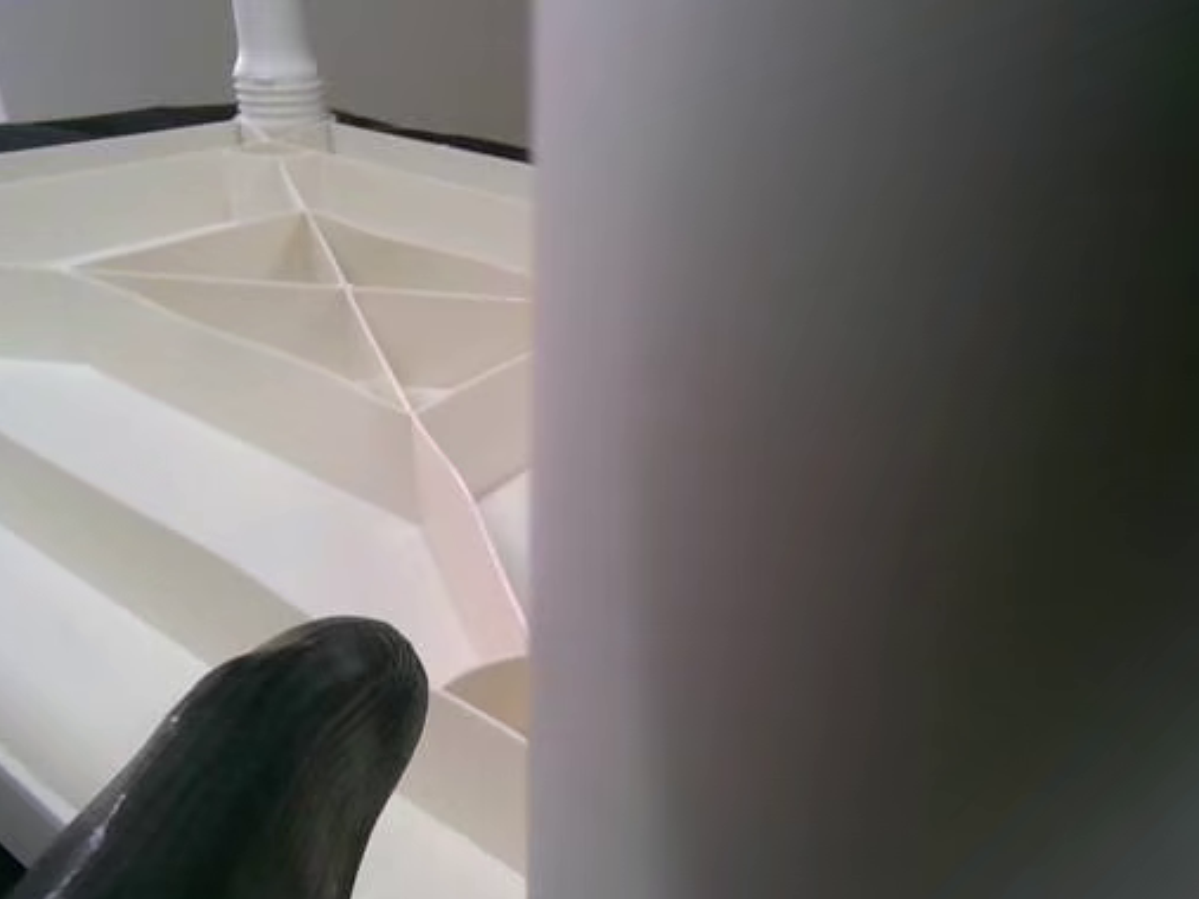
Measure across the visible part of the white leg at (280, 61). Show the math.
Actual size ≈ 4.2 cm
Endpoints: (234, 69), (313, 56)
Apparent size = √((313 - 234)² + (69 - 56)²) = 80 px
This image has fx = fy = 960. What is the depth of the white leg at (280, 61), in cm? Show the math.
Distance = focal length × actual size / apparent size = 960 × 4.2 / 80 = 50.4 cm
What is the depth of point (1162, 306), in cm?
6.5
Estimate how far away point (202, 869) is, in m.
0.062
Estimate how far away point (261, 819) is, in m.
0.065
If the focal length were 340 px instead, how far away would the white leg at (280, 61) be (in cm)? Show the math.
Distance = focal length × actual size / apparent size = 340 × 4.2 / 80 = 17.9 cm
